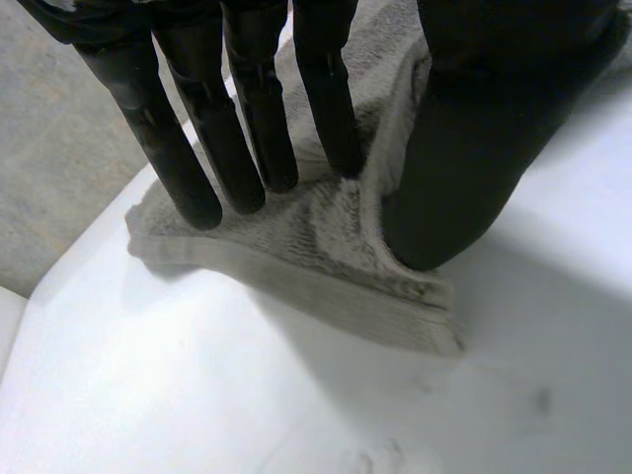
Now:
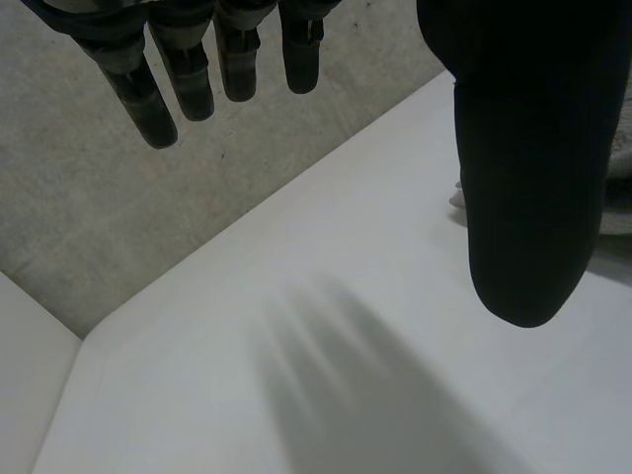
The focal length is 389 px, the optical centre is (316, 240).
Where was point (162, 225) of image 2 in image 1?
[85, 157]
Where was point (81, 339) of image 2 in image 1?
[27, 298]
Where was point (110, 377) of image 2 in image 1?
[53, 323]
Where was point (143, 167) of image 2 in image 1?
[41, 89]
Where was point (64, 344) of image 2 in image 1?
[5, 304]
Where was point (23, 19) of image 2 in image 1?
out of view
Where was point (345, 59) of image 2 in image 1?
out of view
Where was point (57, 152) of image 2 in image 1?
out of view
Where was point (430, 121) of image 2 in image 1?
out of view
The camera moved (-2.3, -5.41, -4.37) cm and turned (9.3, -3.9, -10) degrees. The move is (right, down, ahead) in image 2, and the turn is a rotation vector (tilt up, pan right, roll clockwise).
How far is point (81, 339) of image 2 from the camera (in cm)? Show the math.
In image 1: (27, 298)
Lens distortion: small
Corrected for the turn = (27, 298) rotated by (-9.3, 3.9, 10) degrees = (48, 311)
Shift in x = 48 - 81 = -33 px
Pixels from centre = 48 - 316 = -268 px
Depth = (focal length · move right - pixels from centre · move ahead) / shift = (389 · (-2.3) - (-268) · (-4.37)) / (-33) = (-894.7 - 1171.16) / (-33) = -2065.86 / (-33) = 62.6 cm
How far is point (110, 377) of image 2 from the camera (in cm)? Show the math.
In image 1: (53, 323)
Lens distortion: small
Corrected for the turn = (53, 323) rotated by (-9.3, 3.9, 10) degrees = (65, 341)
Shift in x = 65 - 110 = -45 px
Pixels from centre = 65 - 316 = -251 px
Depth = (focal length · move right - pixels from centre · move ahead) / shift = (389 · (-2.3) - (-251) · (-4.37)) / (-45) = (-894.7 - 1096.87) / (-45) = -1991.57 / (-45) = 44.3 cm
